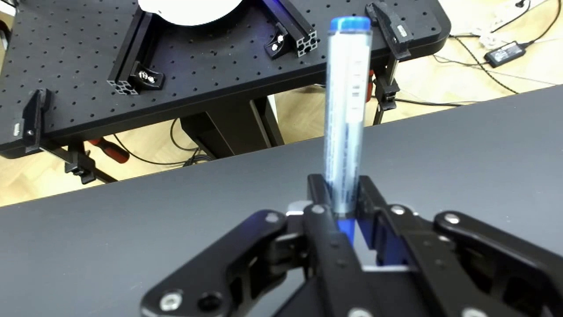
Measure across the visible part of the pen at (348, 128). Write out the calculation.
Actual span ≈ 1.7 cm
Edges: (325, 127), (363, 130)
Span in the image = √((363 - 325)² + (130 - 127)²) = 38 px
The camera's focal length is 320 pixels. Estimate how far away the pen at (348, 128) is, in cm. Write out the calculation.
Distance from the camera = focal length · actual span / span in the image = 320 · 1.7 / 38 = 14.3 cm
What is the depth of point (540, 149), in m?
0.382
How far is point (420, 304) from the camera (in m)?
0.083
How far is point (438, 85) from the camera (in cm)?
132.7
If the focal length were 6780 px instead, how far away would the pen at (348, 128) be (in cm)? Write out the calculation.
Distance from the camera = focal length · actual span / span in the image = 6780 · 1.7 / 38 = 303.3 cm
